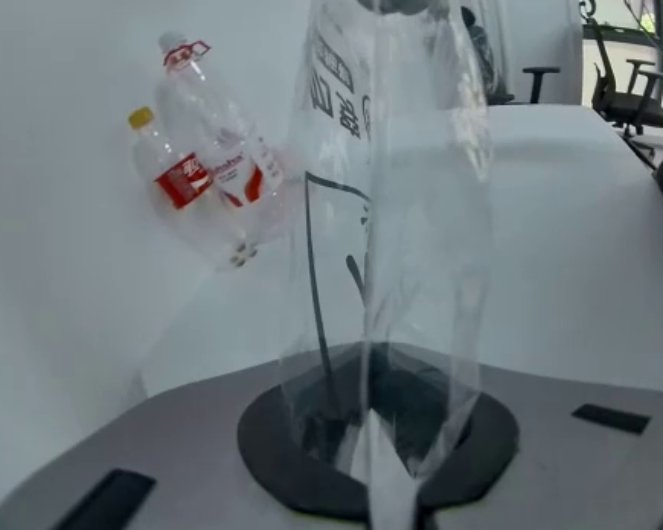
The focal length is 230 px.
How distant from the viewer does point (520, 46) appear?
2.671 feet

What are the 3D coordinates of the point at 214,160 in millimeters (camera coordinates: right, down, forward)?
(-153, -127, 263)

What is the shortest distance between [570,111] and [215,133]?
2.256ft

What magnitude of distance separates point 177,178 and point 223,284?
15.3 centimetres

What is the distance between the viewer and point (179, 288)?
1.011 ft

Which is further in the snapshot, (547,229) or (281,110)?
(281,110)

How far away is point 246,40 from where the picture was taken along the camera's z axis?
26.9 centimetres

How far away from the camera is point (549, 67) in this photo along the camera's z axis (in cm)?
64.7

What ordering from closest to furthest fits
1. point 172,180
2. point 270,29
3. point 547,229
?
point 547,229 < point 172,180 < point 270,29

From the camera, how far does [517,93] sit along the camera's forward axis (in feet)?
3.389

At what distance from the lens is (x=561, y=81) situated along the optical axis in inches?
33.28

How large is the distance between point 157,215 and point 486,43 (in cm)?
187.8

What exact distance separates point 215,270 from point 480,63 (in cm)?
176.7

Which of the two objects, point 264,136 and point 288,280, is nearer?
point 288,280

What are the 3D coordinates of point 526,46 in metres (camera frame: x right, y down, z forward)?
(1.312, -1.497, 0.795)

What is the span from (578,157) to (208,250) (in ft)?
1.879

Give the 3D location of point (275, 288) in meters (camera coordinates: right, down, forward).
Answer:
(-0.068, 0.029, 0.282)

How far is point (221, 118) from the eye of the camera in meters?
0.285

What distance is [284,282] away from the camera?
0.283 meters

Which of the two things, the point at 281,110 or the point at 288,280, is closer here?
the point at 288,280

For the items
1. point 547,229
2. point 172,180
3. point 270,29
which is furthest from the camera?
point 270,29

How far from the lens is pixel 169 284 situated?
0.295 m

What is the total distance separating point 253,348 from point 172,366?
0.126 m
